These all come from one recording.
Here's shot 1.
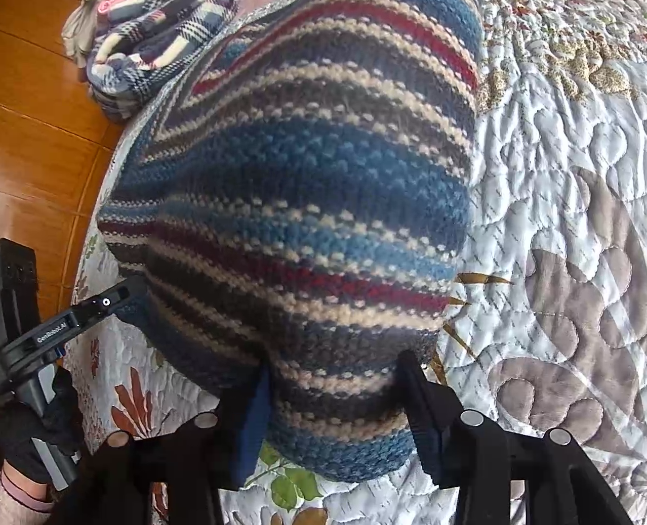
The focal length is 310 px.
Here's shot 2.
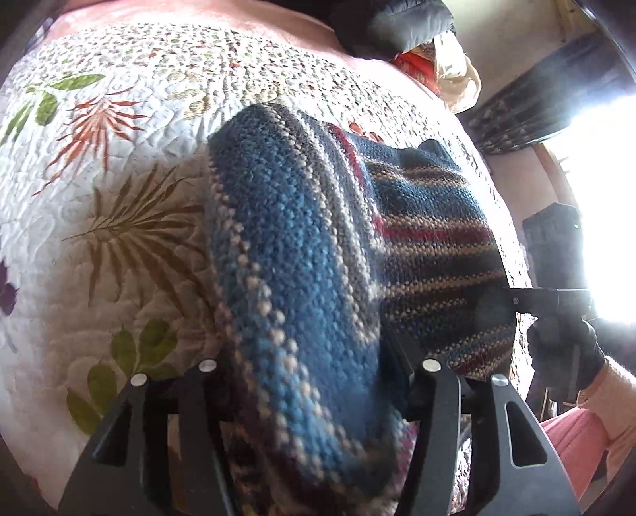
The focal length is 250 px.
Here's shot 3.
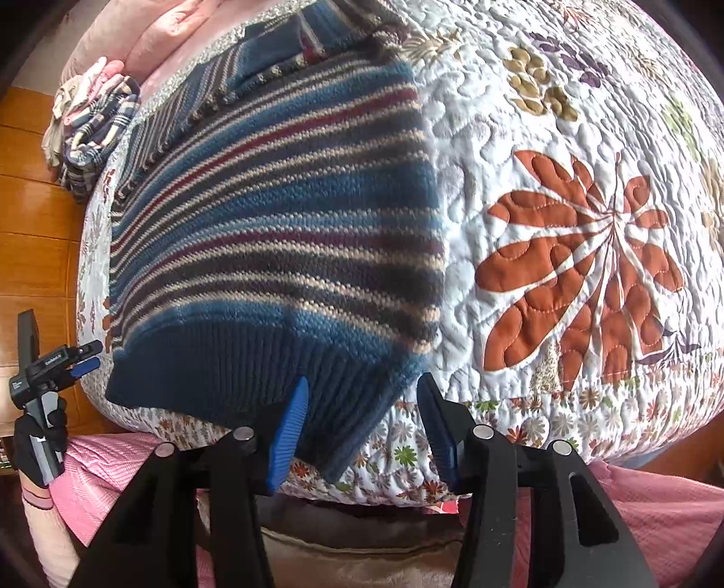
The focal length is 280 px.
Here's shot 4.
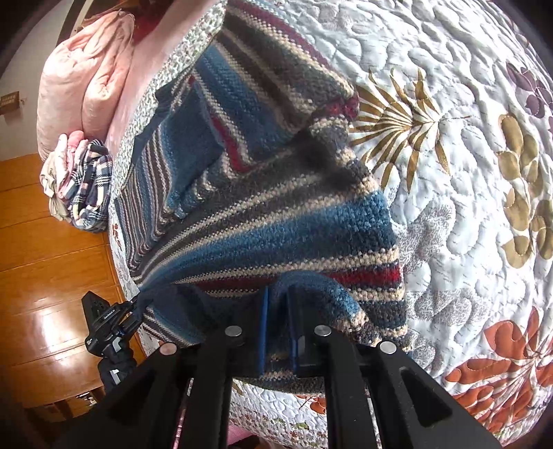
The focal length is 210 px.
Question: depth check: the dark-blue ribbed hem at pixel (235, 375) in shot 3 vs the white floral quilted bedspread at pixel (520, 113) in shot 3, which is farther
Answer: dark-blue ribbed hem

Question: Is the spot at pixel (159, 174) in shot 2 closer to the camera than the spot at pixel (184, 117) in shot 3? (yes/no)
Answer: yes

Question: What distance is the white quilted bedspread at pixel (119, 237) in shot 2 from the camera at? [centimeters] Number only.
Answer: 9.5

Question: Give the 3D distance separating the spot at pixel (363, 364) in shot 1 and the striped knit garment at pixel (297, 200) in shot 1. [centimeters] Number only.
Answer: 5.6

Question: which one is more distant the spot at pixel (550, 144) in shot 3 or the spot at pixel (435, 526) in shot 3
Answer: spot at pixel (435, 526) in shot 3

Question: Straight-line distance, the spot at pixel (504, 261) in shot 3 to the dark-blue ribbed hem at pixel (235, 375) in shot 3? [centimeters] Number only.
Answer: 21.2

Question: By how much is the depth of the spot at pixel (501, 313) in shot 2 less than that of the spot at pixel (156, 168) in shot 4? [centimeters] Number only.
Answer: 11.1

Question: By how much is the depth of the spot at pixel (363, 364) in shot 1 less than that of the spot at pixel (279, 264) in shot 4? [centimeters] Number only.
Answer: 6.4

